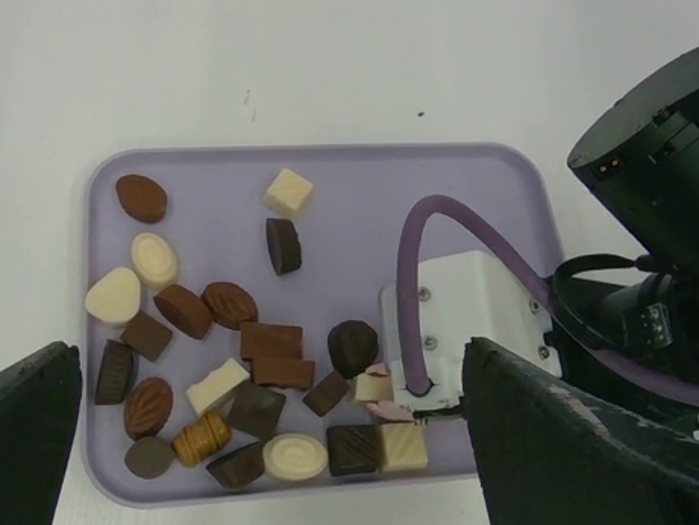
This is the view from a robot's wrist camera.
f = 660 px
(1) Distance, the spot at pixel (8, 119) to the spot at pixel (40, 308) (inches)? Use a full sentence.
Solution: distance from the spot at pixel (8, 119) to the spot at pixel (40, 308) is roughly 5.4 in
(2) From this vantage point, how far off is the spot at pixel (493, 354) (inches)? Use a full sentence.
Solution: Relative to the camera, the spot at pixel (493, 354) sits at a depth of 5.3 in.
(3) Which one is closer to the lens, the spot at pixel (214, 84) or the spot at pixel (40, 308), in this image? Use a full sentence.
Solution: From the camera's viewpoint, the closer of the spot at pixel (214, 84) and the spot at pixel (40, 308) is the spot at pixel (40, 308).
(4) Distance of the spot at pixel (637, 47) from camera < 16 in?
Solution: No
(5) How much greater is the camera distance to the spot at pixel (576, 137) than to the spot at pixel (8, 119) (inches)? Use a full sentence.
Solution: The difference in camera distance, the spot at pixel (576, 137) minus the spot at pixel (8, 119), is 3.6 in.
